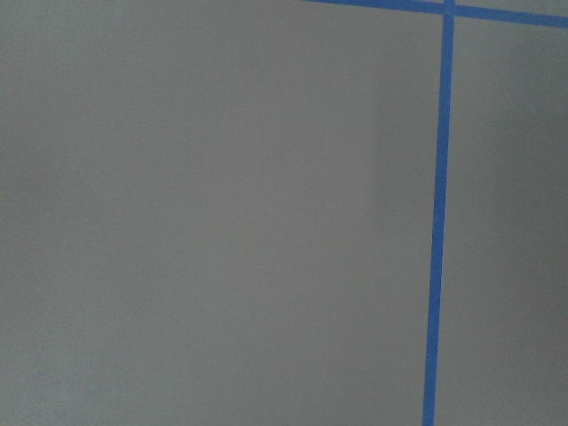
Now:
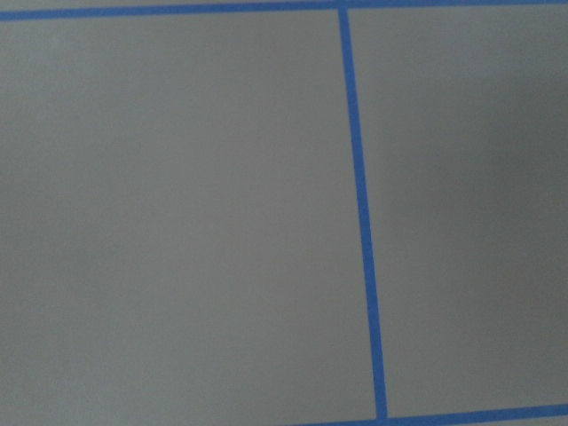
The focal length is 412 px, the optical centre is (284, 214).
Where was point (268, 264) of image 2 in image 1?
[343, 276]
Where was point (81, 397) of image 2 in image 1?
[128, 388]
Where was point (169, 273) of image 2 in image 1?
[236, 272]
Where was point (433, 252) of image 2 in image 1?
[520, 288]
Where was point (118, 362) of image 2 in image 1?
[171, 358]
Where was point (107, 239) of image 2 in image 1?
[174, 224]
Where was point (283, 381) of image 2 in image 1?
[341, 400]
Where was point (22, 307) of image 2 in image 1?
[74, 286]
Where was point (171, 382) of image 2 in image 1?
[225, 386]
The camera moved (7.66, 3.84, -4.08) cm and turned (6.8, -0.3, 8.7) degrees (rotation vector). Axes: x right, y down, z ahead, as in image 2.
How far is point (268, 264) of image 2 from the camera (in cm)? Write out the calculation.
In image 1: (343, 276)
Lens distortion: small
Corrected for the turn = (343, 276) rotated by (-6.8, 0.3, -8.7) degrees = (359, 317)
Disparity in x = 359 − 268 = 91 px
Pixels from centre = 359 − 284 = 75 px
Depth = (focal length × move right − pixels from centre × move ahead) / disparity = (412 × 7.66 − 75 × (-4.08)) / 91 = (3155.92 − (-306)) / 91 = 3461.92 / 91 = 38.0 cm
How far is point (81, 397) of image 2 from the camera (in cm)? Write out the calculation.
In image 1: (128, 388)
Lens distortion: small
Corrected for the turn = (128, 388) rotated by (-6.8, 0.3, -8.7) degrees = (154, 472)
Disparity in y = 472 − 397 = 75 px
Pixels from centre = 472 − 214 = 258 px
Depth = (focal length × move down − pixels from centre × move ahead) / disparity = (412 × 3.84 − 258 × (-4.08)) / 75 = (1582.08 − (-1052.64)) / 75 = 2634.72 / 75 = 35.1 cm
